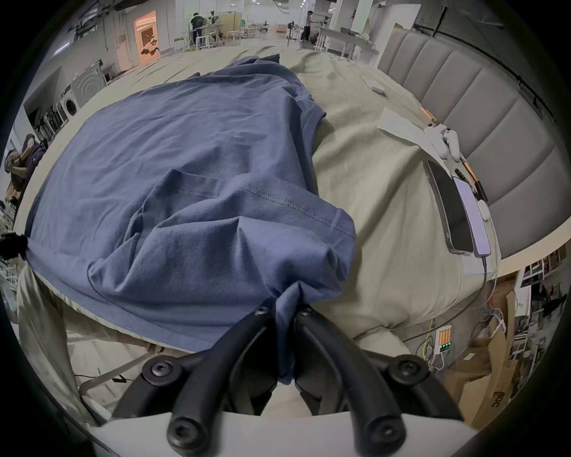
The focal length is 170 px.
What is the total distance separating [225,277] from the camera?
0.354ft

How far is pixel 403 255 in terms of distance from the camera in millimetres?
140

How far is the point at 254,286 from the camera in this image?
0.108 m

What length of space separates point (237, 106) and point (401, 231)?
26.3 cm

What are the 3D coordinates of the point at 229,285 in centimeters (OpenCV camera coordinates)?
(-3.8, 3.8, 10.6)

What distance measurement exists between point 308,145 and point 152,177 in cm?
17.4

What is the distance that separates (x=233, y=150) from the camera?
15.4cm

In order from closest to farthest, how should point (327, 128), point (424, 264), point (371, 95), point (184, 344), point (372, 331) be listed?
point (184, 344) → point (372, 331) → point (424, 264) → point (327, 128) → point (371, 95)

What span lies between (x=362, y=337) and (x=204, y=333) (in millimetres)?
131

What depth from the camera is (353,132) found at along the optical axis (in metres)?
0.204

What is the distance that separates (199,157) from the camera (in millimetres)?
145

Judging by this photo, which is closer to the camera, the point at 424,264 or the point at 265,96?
the point at 424,264

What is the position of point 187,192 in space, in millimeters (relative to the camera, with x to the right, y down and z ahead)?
(-88, -33, 133)

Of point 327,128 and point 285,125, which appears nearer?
point 285,125

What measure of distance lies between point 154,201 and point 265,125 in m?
0.143

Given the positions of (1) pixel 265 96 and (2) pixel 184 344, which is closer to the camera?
(2) pixel 184 344

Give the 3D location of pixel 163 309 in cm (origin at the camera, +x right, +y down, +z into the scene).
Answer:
(-9.5, 6.3, 9.9)

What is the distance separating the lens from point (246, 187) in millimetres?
125

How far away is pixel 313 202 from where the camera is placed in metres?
0.132

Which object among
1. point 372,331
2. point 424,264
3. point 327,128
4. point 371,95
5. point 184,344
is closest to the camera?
point 184,344

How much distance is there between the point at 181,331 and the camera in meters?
0.098

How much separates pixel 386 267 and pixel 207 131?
0.788ft

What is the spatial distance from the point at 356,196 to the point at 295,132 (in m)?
0.101
